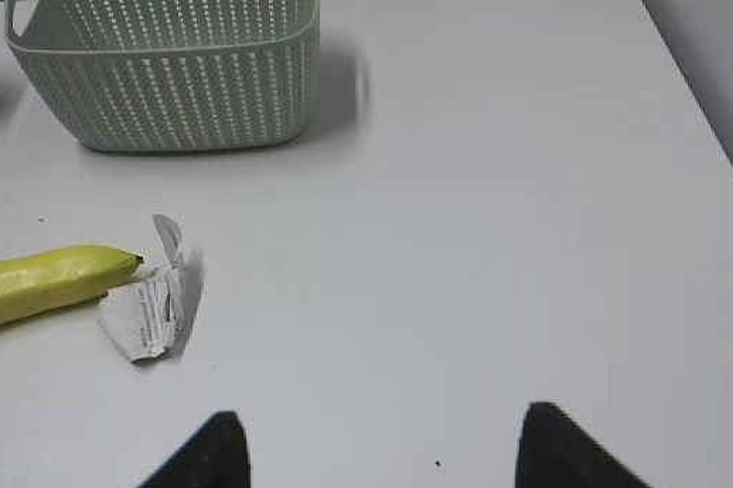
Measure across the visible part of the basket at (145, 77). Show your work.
Actual size ≈ 19.0 cm
Edge pixels: (29, 76), (316, 76)
Size in the image = 316 - 29 = 287 px
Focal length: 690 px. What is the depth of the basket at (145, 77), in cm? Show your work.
Distance = focal length * actual size / size in the image = 690 * 19.0 / 287 = 45.7 cm
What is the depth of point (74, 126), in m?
0.498
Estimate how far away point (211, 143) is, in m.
0.510
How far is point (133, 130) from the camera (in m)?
0.497
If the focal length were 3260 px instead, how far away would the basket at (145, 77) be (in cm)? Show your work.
Distance = focal length * actual size / size in the image = 3260 * 19.0 / 287 = 215.8 cm
